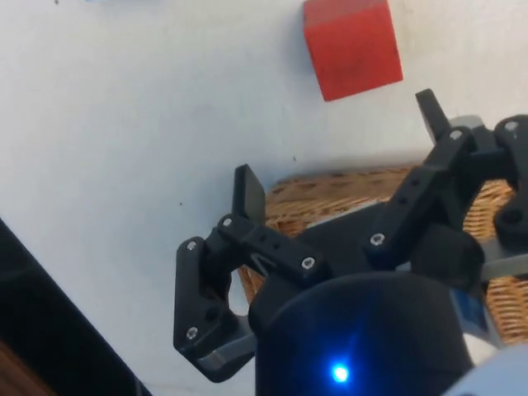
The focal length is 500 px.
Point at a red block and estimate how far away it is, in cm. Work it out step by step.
Location: (349, 33)
Edge pixels: (310, 52), (393, 34)
Apparent size = √((393 - 310)² + (52 - 34)²) = 85 px
Actual size ≈ 4.7 cm
Distance from the camera = focal length × actual size / apparent size = 500 × 4.7 / 85 = 27.6 cm
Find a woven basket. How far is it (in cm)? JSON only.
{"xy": [301, 201], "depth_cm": 36.1}
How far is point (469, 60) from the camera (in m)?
0.34
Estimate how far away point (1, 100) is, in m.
0.39
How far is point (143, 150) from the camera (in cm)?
41.5
